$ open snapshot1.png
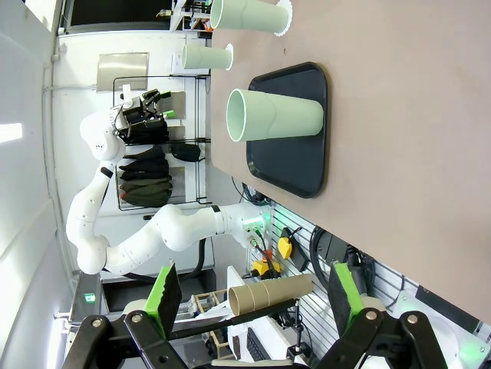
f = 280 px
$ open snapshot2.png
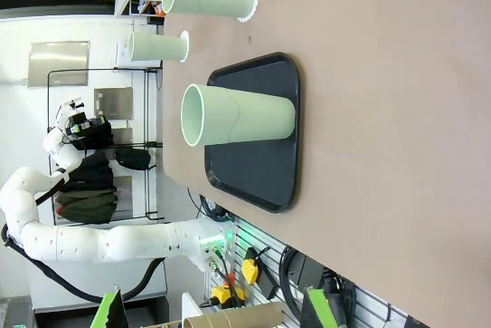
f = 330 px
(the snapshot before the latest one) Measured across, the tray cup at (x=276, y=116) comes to seventy-five millimetres.
